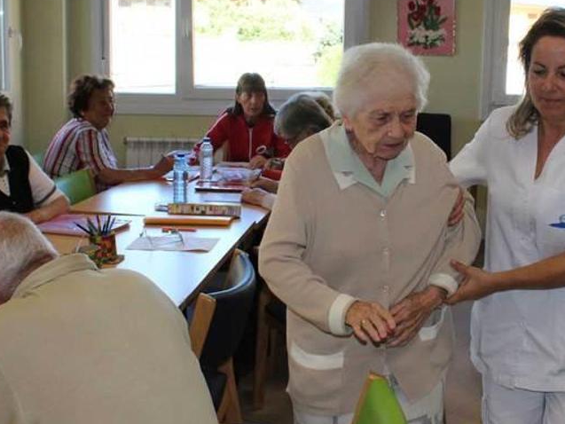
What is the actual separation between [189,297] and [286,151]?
125 inches

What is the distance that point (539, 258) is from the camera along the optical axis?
2076 mm

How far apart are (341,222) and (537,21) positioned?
1.96ft

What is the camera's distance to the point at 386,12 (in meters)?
7.20

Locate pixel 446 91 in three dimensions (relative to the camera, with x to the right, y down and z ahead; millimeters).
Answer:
(1230, -902, 7268)

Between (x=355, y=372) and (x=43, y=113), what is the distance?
18.1 ft

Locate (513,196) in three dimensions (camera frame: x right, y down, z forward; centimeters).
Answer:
(50, -3, 210)

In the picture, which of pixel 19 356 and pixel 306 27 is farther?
pixel 306 27

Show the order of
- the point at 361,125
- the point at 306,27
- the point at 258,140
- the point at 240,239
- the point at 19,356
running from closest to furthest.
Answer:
1. the point at 19,356
2. the point at 361,125
3. the point at 240,239
4. the point at 258,140
5. the point at 306,27

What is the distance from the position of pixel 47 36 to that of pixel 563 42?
556 cm

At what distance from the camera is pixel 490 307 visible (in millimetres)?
2164

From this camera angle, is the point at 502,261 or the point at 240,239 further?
the point at 240,239

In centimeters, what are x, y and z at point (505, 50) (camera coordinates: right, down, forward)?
(166, -121, 719)

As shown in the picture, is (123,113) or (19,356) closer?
(19,356)

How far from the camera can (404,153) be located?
206 cm

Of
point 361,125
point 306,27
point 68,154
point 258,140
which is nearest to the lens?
point 361,125

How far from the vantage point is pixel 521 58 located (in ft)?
6.88

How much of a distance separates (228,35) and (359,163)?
5487 millimetres

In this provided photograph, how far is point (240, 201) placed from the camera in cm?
465

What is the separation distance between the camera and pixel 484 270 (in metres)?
2.10

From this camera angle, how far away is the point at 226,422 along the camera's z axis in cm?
346

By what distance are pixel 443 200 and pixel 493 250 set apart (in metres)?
0.20

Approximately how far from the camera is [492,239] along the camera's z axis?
2185 mm
